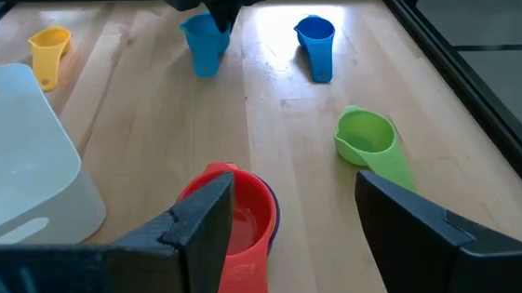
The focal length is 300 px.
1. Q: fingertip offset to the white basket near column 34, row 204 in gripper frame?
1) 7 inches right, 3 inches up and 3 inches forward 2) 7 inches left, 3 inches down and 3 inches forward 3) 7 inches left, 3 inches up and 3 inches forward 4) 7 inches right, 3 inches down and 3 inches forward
2)
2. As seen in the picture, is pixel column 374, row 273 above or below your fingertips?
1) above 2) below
2)
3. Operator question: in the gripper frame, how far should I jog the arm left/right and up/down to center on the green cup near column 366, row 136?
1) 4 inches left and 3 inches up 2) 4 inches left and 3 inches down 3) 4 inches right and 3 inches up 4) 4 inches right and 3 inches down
4)
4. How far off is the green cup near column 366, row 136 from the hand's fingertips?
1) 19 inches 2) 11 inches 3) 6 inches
2)
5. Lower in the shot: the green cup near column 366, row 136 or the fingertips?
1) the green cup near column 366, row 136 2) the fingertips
2)
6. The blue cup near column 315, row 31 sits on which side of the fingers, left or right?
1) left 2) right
2)
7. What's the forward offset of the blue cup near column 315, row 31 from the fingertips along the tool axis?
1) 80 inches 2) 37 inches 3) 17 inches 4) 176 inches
3)
